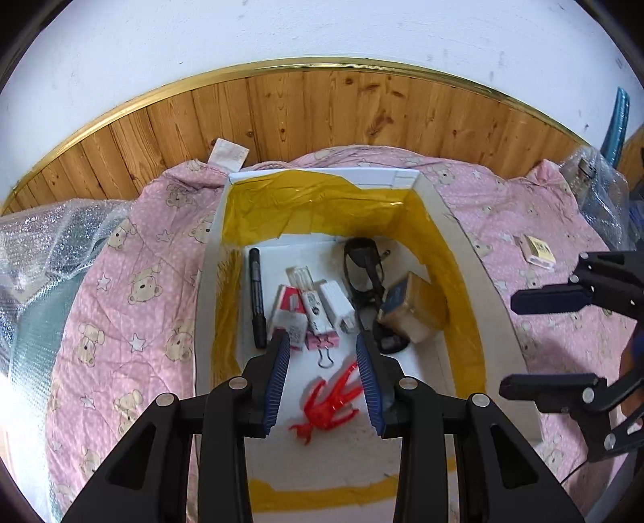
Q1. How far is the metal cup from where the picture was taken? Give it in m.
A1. metal cup not visible

Q2. Locate the pink binder clip and estimate the distance from the camera (m).
A2. (x=323, y=342), 0.25 m

